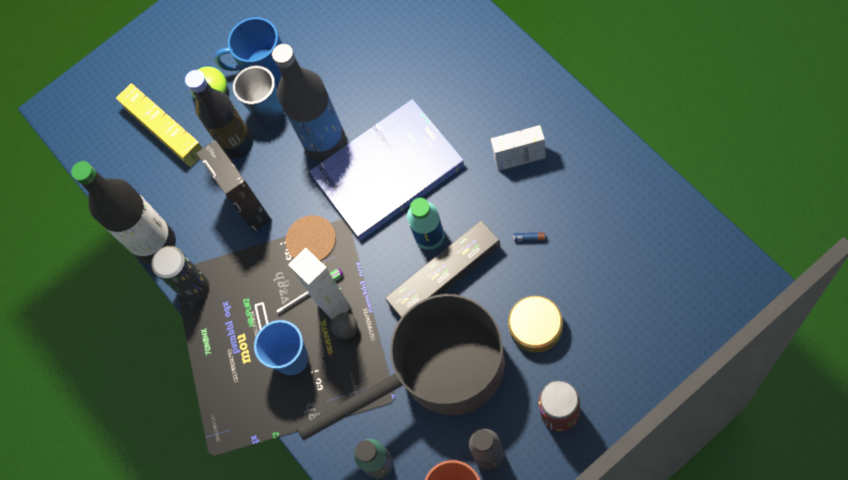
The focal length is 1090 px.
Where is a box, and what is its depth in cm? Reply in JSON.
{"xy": [160, 124], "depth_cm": 190.6}
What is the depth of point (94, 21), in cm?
310.3
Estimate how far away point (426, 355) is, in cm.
173.8
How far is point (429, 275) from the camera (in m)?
1.752
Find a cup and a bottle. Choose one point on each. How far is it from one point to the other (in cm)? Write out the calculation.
Cup: at (281, 347), depth ~ 176.6 cm
Bottle: at (124, 213), depth ~ 168.4 cm
Difference across the image ~ 31.5 cm
Depth difference = 176.6 - 168.4 = 8.2 cm
Distance = sqrt(difference across the image**2 + depth difference**2) = sqrt(31.5**2 + 8.2**2) = 32.5 cm
